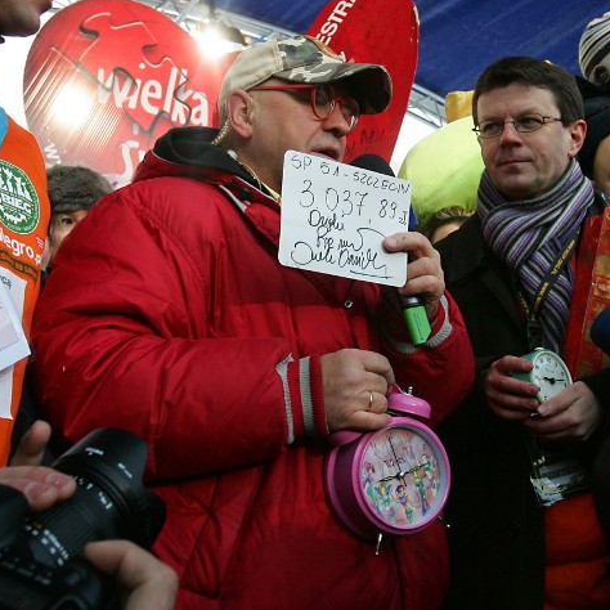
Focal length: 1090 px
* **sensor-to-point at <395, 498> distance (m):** 1.4
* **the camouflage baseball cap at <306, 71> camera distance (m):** 1.7
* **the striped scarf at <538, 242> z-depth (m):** 1.8
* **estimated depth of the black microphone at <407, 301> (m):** 1.5
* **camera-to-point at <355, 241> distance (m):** 1.4
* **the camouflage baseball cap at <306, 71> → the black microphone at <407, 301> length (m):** 0.4
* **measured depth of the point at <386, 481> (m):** 1.4
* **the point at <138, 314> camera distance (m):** 1.4
